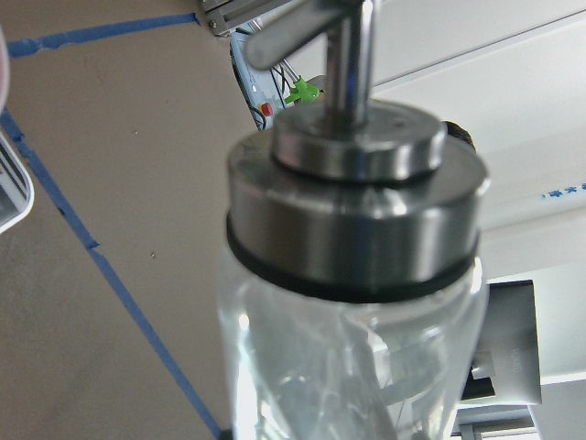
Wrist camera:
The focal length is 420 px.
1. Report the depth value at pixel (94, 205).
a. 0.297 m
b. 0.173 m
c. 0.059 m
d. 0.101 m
a
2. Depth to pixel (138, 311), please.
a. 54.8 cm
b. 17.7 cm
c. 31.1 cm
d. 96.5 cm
c
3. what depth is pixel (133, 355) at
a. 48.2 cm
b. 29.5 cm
b
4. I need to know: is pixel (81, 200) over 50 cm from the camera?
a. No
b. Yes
a
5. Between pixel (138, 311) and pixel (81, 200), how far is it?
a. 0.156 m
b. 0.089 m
b
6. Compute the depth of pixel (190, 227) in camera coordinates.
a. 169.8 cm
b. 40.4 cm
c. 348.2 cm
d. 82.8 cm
b
